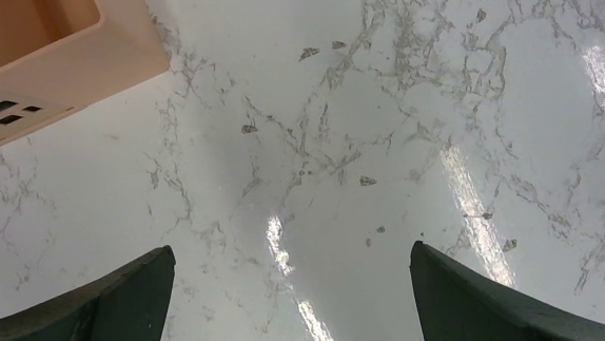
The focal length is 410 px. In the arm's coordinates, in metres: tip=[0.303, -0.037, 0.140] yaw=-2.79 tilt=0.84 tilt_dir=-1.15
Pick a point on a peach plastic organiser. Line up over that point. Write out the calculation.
Peach plastic organiser: pixel (41, 32)
Spot straight below the gripper: (307, 222)
Gap right in the image ≈ -0.162 m
Gap up in the image ≈ 0.119 m
Image right, in the arm's axes = (cos(yaw), sin(yaw)) = (cos(-2.79), sin(-2.79)) = (-0.939, -0.344)
Image up, in the arm's axes = (-sin(yaw), cos(yaw)) = (0.344, -0.939)
Move = gap right · image right + gap up · image up = -0.162 · (-0.939, -0.344) + 0.119 · (0.344, -0.939) = (0.193, -0.056) m
New position = tip + move = (0.303, -0.037) + (0.193, -0.056) = (0.496, -0.093) m
Length of the move = √(0.193² + (-0.056)²) = 0.201 m
Already lined up (within 0.02 m)? 0.201 ≥ 0.02, so no
